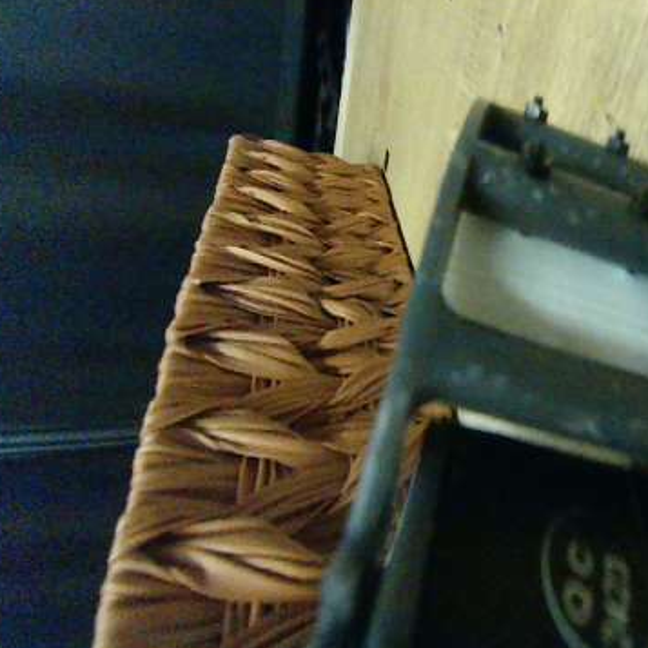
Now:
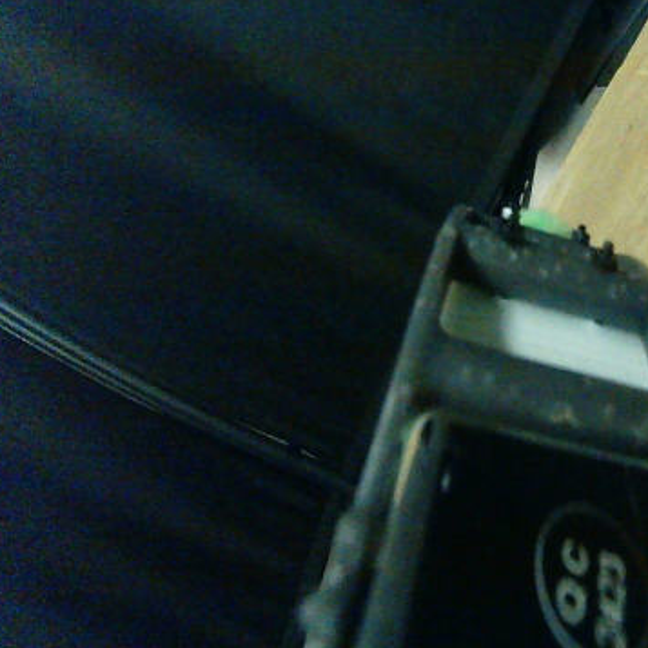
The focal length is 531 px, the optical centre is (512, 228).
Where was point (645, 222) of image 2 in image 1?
[382, 11]
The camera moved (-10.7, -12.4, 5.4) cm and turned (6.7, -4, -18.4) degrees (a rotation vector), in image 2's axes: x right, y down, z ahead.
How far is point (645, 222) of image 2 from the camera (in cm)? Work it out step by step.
Match in image 1: (382, 11)
Lens distortion: small
With the camera's turn undone = (382, 11) rotated by (-6.7, 4, 18.4) degrees = (486, 59)
Shift in y = 59 - 222 = -163 px
Pixels from centre = 59 - 228 = -169 px
Depth = (focal length × move down - pixels from centre × move ahead) / shift = (531 × (-12.4) - (-169) × 5.4) / (-163) = (-6584.4 - (-912.6)) / (-163) = -5671.8 / (-163) = 34.8 cm
